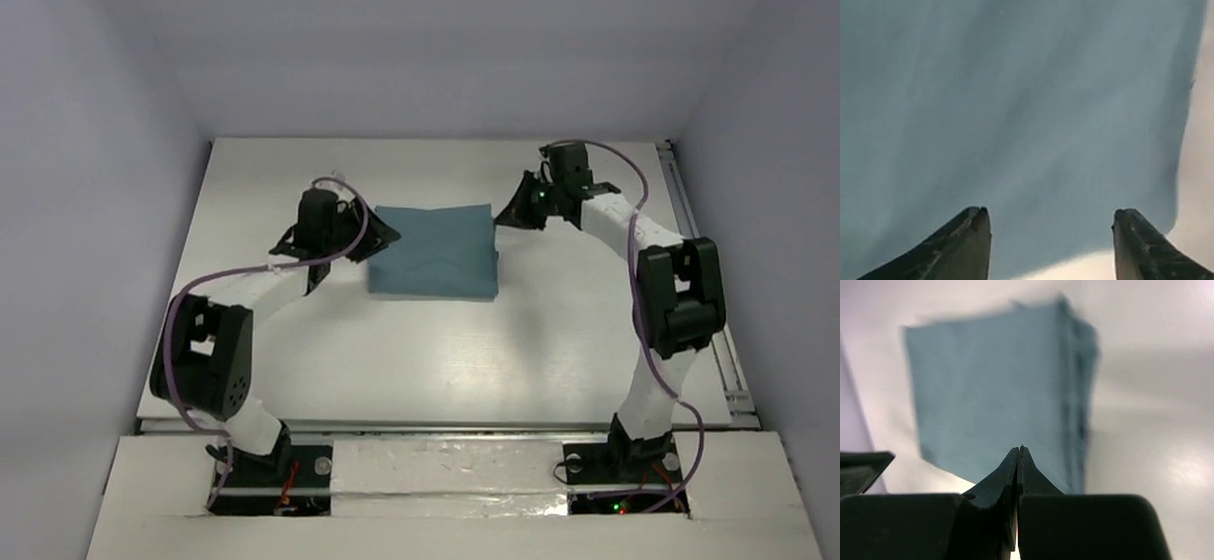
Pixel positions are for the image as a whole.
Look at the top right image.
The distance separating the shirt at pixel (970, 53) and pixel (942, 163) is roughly 5 centimeters.
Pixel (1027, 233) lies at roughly 29 centimeters from the camera.
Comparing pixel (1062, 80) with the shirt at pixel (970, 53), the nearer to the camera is the shirt at pixel (970, 53).
